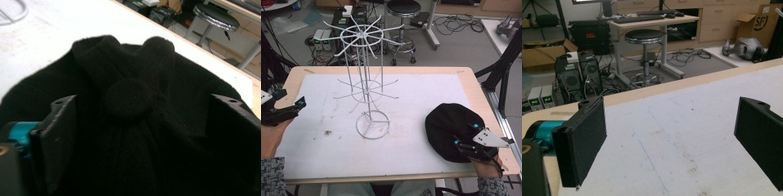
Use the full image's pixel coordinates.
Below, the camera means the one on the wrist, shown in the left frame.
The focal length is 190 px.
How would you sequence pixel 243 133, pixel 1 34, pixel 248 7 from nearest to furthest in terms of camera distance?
pixel 243 133 < pixel 1 34 < pixel 248 7

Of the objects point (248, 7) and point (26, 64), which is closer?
point (26, 64)

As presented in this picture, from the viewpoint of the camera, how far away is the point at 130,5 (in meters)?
1.591

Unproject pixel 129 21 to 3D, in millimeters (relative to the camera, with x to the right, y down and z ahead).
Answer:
(-2, -177, 434)

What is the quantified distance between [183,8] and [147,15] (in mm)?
1238

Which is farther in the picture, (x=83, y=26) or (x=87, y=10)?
(x=87, y=10)

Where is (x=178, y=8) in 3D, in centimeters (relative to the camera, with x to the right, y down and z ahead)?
(67.3, -123.6, 264.5)

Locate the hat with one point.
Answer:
[130, 100]

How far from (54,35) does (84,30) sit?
5.9 cm

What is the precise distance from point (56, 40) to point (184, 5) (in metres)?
2.794

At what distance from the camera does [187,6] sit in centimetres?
263.4

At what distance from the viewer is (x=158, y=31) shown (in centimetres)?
44.6

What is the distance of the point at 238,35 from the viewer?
5.996ft

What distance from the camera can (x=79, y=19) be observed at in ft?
1.170

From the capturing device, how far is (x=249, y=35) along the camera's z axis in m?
1.776

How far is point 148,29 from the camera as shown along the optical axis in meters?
0.438

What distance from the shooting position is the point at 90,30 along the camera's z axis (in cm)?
34.0

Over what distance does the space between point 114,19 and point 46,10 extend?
0.463 feet
